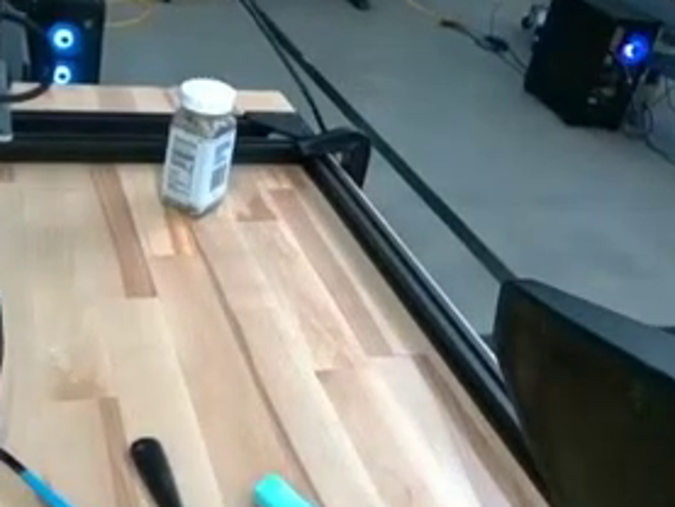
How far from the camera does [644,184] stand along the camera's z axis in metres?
3.262

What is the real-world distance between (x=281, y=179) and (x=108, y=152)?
0.537 ft

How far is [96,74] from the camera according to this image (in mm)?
2387

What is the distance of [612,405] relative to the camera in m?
0.097

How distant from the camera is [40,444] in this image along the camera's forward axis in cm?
42.4

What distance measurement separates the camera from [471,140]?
10.780ft

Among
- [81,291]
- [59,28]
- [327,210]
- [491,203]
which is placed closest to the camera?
[81,291]

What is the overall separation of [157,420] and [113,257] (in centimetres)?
16.9

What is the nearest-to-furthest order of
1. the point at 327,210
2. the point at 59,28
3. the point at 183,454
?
the point at 183,454 → the point at 327,210 → the point at 59,28

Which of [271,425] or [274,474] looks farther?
[271,425]

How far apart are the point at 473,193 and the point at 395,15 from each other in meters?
2.177

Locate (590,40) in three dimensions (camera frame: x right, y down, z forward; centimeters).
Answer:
(105.0, -90.8, 353.2)

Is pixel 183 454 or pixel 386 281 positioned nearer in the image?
pixel 183 454

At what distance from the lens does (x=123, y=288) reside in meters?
0.557

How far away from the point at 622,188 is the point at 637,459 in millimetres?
3250

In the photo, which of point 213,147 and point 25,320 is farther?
point 213,147

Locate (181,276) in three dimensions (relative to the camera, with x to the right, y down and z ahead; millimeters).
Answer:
(-117, 17, 585)

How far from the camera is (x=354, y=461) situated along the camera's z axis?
47.3 centimetres

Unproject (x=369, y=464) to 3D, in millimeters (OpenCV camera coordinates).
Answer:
(16, 120, 476)

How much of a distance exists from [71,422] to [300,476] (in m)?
0.132

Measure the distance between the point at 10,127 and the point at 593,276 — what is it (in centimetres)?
216.0

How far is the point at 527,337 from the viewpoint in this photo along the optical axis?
119mm

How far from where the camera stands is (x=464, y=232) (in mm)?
2501
